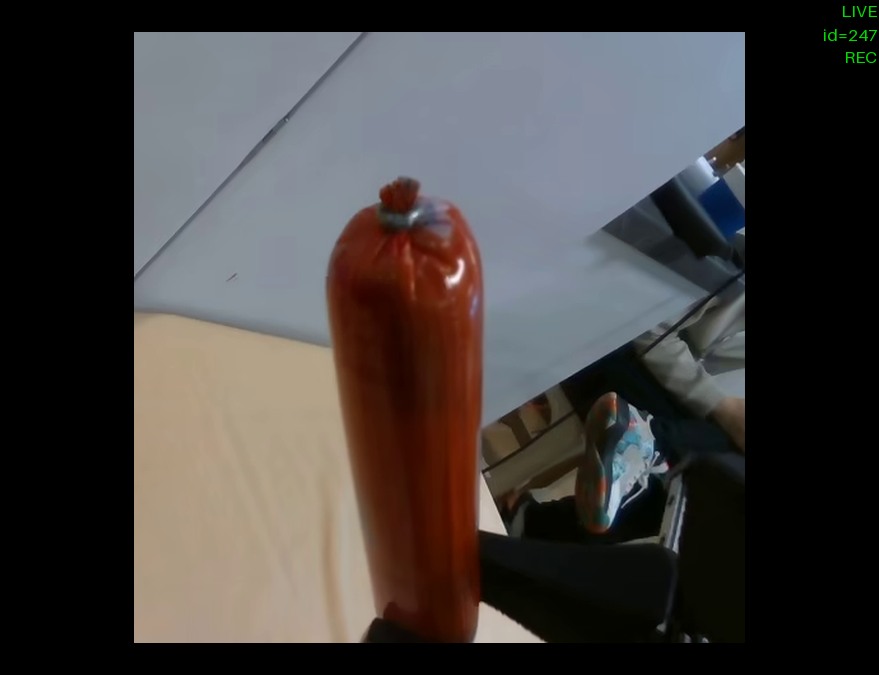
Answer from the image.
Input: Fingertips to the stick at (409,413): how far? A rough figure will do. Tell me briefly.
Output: 3 cm, roughly.
